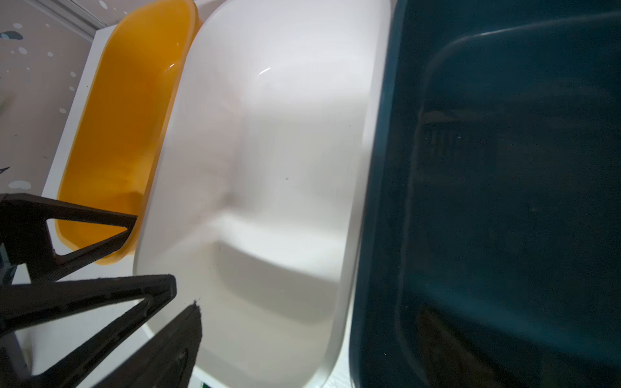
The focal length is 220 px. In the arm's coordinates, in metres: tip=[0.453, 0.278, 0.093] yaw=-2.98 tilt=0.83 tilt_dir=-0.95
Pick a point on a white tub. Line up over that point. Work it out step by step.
White tub: pixel (253, 220)
Spot straight below the gripper: (349, 289)
Gap right in the picture ≈ -0.086 m
Gap up in the picture ≈ 0.050 m
Picture right, in the arm's axes = (cos(yaw), sin(yaw)) = (cos(-2.98), sin(-2.98)) = (-0.987, -0.161)
Picture up, in the arm's axes = (-sin(yaw), cos(yaw)) = (0.161, -0.987)
Move = gap right · picture right + gap up · picture up = -0.086 · (-0.987, -0.161) + 0.050 · (0.161, -0.987) = (0.093, -0.036) m
Target = tip + move = (0.453, 0.278) + (0.093, -0.036) = (0.546, 0.242) m
Distance to move = √(0.093² + (-0.036)²) = 0.100 m
Lined up to begin with (within 0.02 m)? 0.100 ≥ 0.02, so no
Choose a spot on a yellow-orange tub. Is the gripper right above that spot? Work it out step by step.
Yellow-orange tub: pixel (121, 130)
Spot straight below the gripper: (349, 289)
Gap right in the picture ≈ -0.246 m
Gap up in the picture ≈ 0.152 m
Picture right, in the arm's axes = (cos(yaw), sin(yaw)) = (cos(-2.98), sin(-2.98)) = (-0.987, -0.161)
Picture up, in the arm's axes = (-sin(yaw), cos(yaw)) = (0.161, -0.987)
Move = gap right · picture right + gap up · picture up = -0.246 · (-0.987, -0.161) + 0.152 · (0.161, -0.987) = (0.267, -0.110) m
Target = tip + move = (0.453, 0.278) + (0.267, -0.110) = (0.720, 0.168) m
Distance to move = √(0.267² + (-0.110)²) = 0.289 m
Lined up (within 0.02 m)? 0.289 ≥ 0.02, so no
